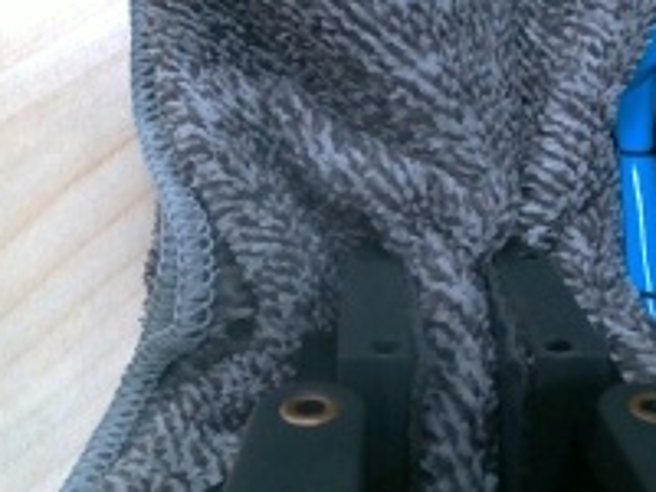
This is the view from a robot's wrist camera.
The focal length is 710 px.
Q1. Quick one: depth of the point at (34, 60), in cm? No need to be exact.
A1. 15 cm

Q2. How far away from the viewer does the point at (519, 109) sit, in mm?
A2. 90 mm

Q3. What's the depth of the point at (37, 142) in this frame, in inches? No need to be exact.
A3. 5 in

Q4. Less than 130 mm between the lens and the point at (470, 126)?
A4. yes

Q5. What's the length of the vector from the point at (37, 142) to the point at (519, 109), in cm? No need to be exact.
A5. 9 cm

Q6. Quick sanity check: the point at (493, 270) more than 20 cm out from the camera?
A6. no

